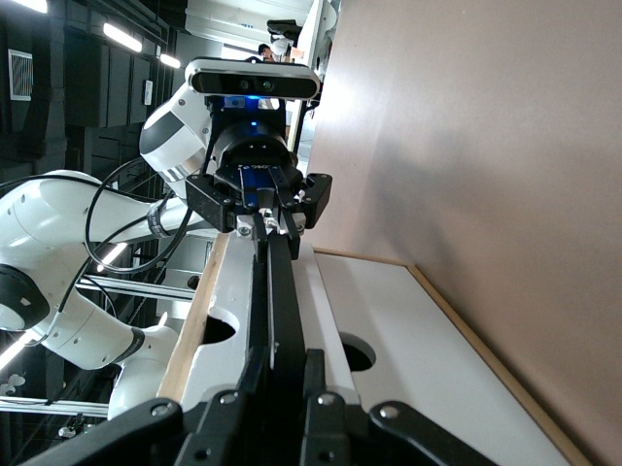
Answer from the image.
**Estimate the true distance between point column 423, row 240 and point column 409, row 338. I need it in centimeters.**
That's roughly 15.4 centimeters.

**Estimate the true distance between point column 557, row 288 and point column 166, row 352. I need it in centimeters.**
That's roughly 74.8 centimeters.

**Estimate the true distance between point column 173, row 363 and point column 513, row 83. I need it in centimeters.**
That's roughly 29.7 centimeters.

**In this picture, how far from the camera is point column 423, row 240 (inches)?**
Looks like 14.9 inches.

